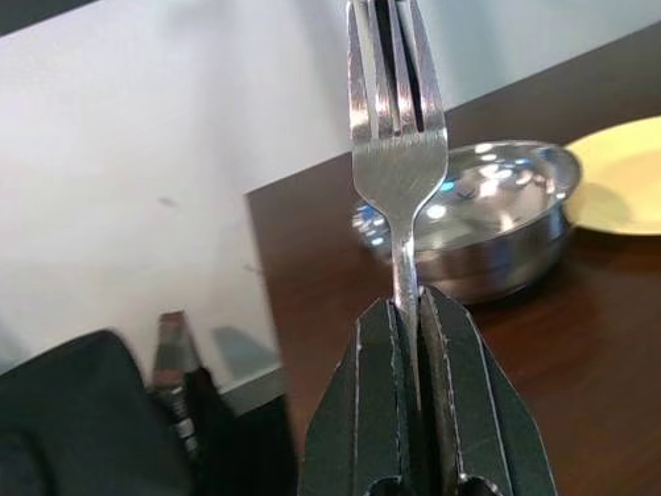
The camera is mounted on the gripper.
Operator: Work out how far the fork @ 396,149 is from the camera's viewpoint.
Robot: About 126 millimetres.
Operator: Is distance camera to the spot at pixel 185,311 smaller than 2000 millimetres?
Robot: yes
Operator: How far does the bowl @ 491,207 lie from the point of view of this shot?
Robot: It's roughly 372 millimetres from the lens.
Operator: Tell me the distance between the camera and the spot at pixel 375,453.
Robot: It's roughly 70 millimetres from the lens.
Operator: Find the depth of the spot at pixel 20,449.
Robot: Estimated at 834 millimetres.
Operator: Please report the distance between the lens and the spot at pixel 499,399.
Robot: Estimated at 76 millimetres.
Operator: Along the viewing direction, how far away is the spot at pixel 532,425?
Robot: Around 73 millimetres.
